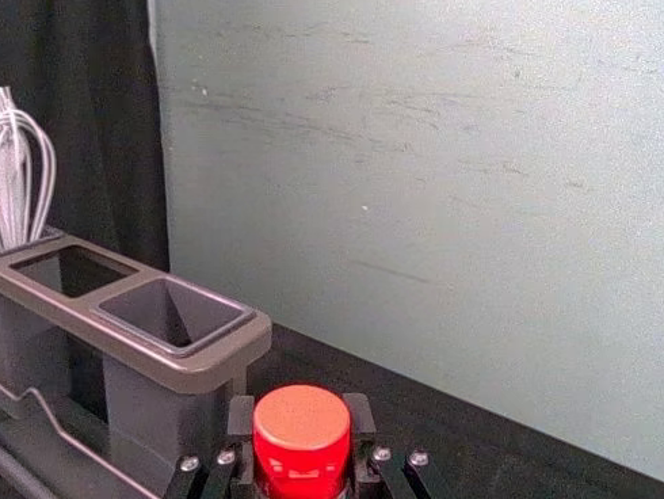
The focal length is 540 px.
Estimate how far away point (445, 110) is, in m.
0.690
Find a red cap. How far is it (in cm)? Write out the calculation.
Pixel: (300, 421)
Opposite edges: (254, 446), (348, 446)
Apparent span = 348 − 254 = 94 px
Real span ≈ 2.5 cm
Depth = focal length × real span / apparent span = 540 × 2.5 / 94 = 14.4 cm
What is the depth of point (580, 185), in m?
0.618
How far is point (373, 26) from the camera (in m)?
0.716
